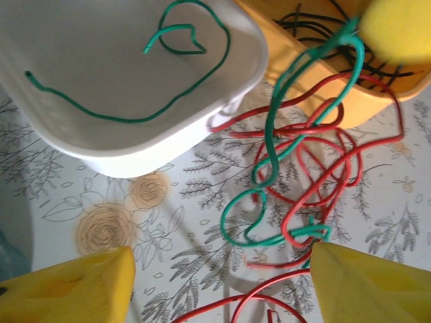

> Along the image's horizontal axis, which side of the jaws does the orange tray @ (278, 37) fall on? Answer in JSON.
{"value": "right"}
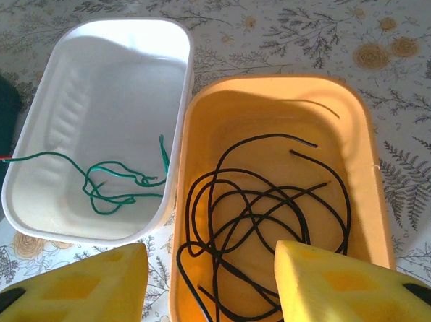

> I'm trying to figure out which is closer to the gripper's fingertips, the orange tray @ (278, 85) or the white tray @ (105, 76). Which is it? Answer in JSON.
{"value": "orange tray"}
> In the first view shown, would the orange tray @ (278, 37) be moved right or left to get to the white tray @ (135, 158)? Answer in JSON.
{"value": "left"}
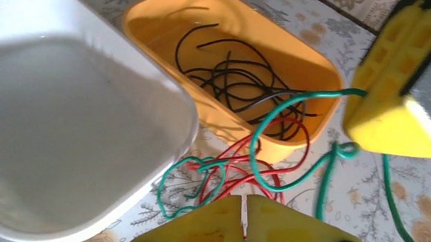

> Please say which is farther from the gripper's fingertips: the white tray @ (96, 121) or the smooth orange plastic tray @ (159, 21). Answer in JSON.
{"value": "smooth orange plastic tray"}
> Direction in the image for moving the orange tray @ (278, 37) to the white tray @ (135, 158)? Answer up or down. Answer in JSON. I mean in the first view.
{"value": "down"}
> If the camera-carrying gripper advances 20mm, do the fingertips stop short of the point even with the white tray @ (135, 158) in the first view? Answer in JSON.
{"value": true}
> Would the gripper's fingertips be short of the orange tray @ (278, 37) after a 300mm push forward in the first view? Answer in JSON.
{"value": false}
